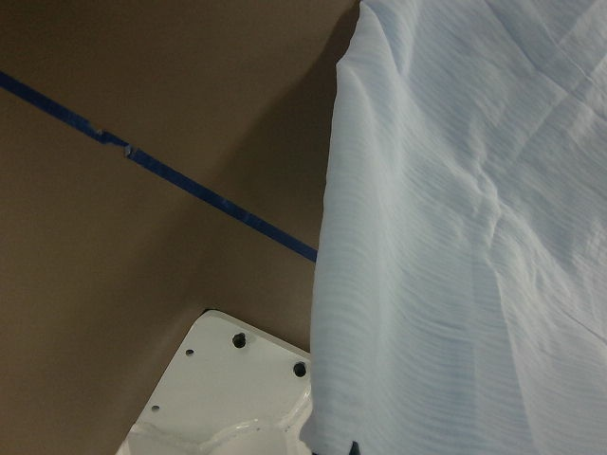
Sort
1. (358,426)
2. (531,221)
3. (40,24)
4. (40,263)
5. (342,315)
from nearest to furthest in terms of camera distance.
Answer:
(358,426), (342,315), (40,24), (40,263), (531,221)

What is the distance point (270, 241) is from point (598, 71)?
1.005 feet

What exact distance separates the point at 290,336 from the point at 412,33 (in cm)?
26.4

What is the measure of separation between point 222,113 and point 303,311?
0.177 metres

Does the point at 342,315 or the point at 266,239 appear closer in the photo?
the point at 342,315

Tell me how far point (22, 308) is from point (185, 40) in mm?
243

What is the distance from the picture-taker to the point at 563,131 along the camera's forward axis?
1.228 ft

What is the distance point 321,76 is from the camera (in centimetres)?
33.8

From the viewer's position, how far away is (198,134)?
1.101ft

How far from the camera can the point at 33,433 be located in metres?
0.374

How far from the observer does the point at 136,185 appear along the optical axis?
0.336m

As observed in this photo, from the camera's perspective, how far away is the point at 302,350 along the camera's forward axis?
0.386 m

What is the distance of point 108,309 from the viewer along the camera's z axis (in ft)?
1.171

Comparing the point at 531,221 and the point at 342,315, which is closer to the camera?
the point at 342,315

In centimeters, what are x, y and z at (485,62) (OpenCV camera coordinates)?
(14.4, -13.4, 35.1)

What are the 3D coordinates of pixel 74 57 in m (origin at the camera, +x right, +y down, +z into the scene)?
(-0.163, -0.123, 0.313)

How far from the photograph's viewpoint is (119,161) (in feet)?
1.083

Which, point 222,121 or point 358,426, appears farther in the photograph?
point 222,121

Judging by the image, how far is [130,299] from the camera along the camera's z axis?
0.357 meters

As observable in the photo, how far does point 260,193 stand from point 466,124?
17.7cm

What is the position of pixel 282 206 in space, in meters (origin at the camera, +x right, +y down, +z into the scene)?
(-0.018, -0.019, 0.359)

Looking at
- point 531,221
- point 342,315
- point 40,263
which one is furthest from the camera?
point 531,221

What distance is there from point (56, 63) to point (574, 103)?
406 mm
